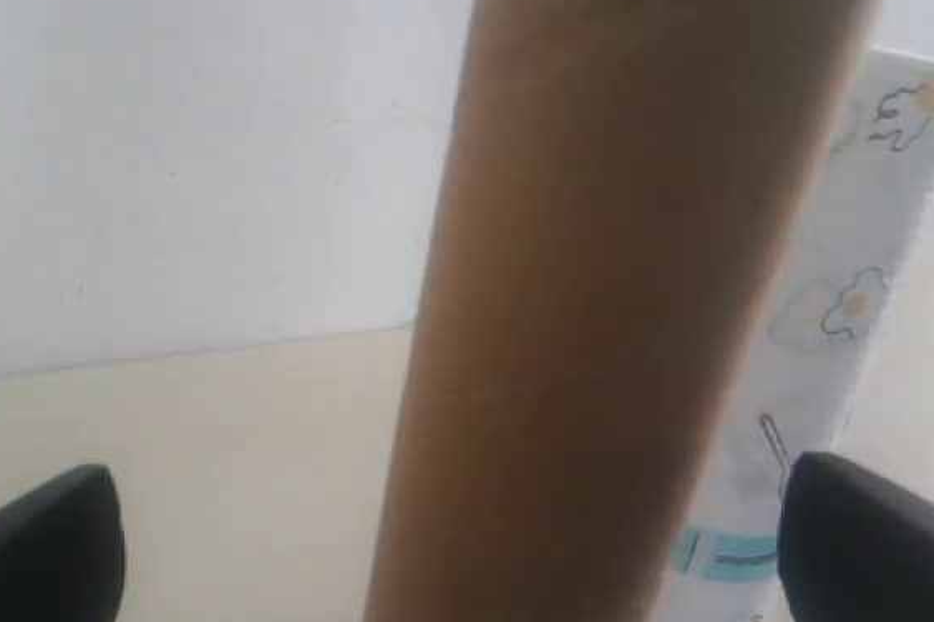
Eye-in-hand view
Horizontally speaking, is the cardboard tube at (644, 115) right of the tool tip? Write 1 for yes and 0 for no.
1
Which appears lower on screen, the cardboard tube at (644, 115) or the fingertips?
the fingertips
